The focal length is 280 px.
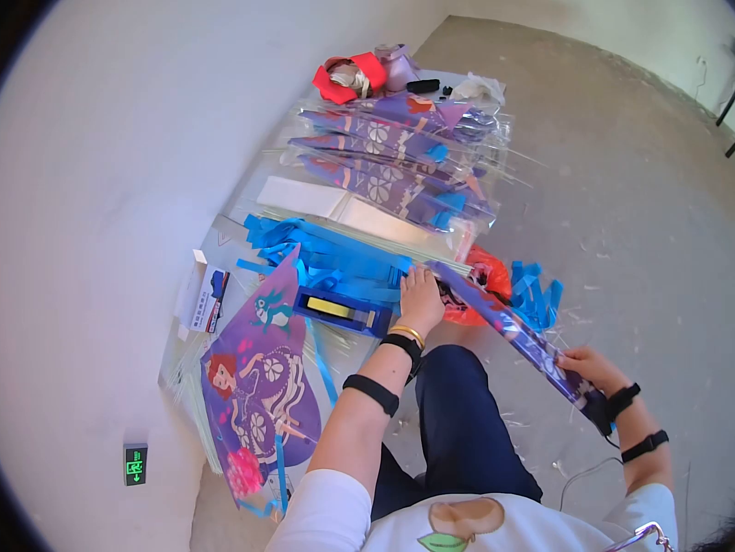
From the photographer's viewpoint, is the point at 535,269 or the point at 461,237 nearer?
the point at 461,237

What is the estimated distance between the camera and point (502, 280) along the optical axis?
0.87 metres

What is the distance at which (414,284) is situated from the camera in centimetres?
55.2

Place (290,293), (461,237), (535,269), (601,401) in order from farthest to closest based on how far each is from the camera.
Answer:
(535,269)
(290,293)
(461,237)
(601,401)

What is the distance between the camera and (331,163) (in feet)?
2.54

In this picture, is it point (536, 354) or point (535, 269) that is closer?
point (536, 354)

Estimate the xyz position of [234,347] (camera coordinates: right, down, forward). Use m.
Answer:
(-0.418, 0.219, 0.795)

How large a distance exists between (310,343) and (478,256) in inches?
22.40

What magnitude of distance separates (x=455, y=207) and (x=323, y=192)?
1.260 ft

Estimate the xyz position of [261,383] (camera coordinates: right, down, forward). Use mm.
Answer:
(-310, 305, 731)

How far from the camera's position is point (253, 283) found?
0.82 meters

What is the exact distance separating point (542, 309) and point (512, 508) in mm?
882

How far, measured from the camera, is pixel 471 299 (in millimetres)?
505

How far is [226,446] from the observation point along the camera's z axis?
72.5 cm

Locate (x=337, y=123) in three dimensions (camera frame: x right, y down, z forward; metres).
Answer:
(-0.097, -0.455, 0.761)

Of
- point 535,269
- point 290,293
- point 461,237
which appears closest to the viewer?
point 461,237

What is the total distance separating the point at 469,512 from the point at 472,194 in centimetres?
63.5

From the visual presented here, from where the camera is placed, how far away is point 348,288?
0.69 meters

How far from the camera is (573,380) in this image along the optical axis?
389 millimetres

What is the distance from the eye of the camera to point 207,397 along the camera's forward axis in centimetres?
79.3

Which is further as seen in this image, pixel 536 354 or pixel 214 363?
pixel 214 363

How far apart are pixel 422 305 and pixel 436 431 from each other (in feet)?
0.79

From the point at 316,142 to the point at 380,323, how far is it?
60.0 centimetres
